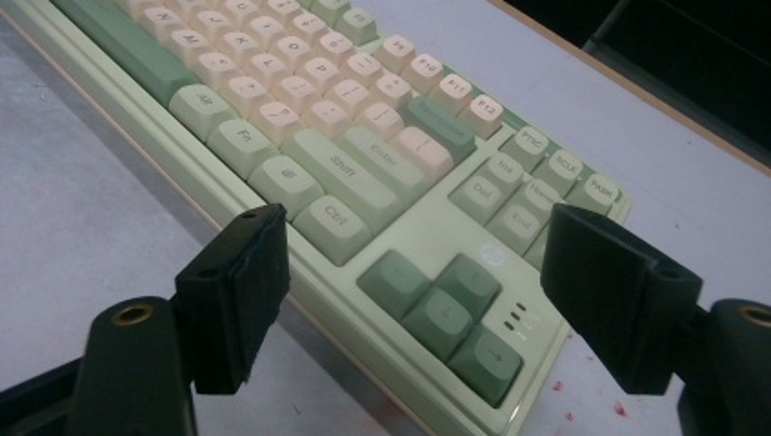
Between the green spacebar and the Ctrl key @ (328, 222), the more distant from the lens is the green spacebar.
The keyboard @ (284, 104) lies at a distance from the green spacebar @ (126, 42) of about 6.6cm.
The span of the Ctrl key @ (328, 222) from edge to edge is 2.3cm.
